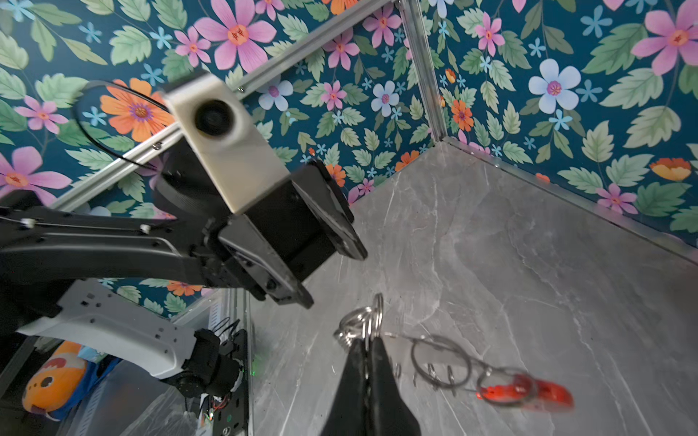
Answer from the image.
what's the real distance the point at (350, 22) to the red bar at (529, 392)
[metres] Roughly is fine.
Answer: As the crow flies, the point at (350, 22) to the red bar at (529, 392) is 0.72 metres.
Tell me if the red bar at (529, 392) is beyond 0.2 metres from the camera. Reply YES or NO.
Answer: YES
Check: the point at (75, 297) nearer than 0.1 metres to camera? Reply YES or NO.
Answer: NO
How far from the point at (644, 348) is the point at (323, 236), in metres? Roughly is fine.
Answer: Measured in 3D, the distance from the point at (323, 236) to the point at (644, 348) is 0.42 metres.
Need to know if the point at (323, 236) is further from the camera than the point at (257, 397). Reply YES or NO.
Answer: NO
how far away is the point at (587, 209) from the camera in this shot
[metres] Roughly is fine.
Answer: The picture puts the point at (587, 209) at a depth of 0.45 metres.
